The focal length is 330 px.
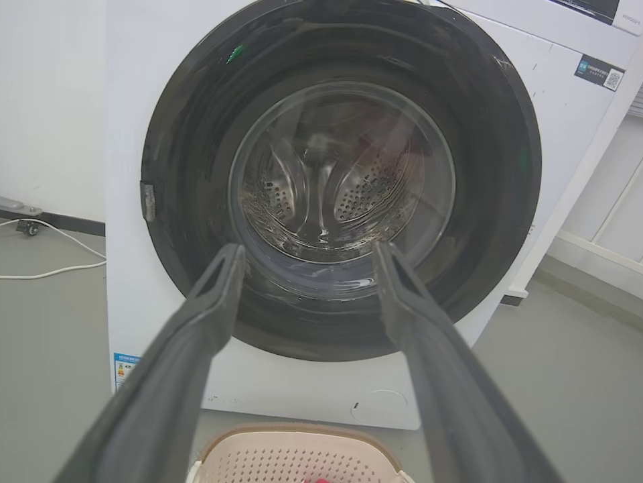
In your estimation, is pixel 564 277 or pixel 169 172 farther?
pixel 564 277

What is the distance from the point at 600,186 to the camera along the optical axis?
146.7 centimetres

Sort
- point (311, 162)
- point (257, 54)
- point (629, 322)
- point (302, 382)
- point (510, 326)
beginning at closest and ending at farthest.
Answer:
1. point (257, 54)
2. point (311, 162)
3. point (302, 382)
4. point (510, 326)
5. point (629, 322)

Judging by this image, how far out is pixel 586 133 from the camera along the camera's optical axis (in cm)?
42.2

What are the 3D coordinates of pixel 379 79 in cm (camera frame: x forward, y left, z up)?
(36.9, -6.6, 18.5)

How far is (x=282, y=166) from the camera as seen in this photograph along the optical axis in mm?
461

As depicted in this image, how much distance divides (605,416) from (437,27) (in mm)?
1124

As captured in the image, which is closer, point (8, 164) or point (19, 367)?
point (19, 367)

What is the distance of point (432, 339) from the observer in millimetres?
63

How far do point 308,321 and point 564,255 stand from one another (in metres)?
1.702

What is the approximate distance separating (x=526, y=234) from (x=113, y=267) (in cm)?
57.5

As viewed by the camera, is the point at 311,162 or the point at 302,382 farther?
the point at 302,382

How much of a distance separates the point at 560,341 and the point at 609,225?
701 mm

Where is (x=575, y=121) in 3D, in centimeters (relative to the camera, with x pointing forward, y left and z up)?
(41.4, -32.9, 15.5)

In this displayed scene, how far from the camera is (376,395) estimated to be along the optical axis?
63.0cm

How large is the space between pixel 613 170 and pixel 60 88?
2.093m

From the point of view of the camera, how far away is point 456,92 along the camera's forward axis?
363 mm

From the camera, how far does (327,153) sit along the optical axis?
1.502ft

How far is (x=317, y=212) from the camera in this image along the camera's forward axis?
506mm

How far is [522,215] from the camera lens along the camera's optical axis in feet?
1.391

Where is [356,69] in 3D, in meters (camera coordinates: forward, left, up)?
(0.360, -0.039, 0.192)

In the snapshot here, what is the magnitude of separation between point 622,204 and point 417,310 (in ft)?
6.204

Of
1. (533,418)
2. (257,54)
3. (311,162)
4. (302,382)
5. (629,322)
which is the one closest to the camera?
(257,54)
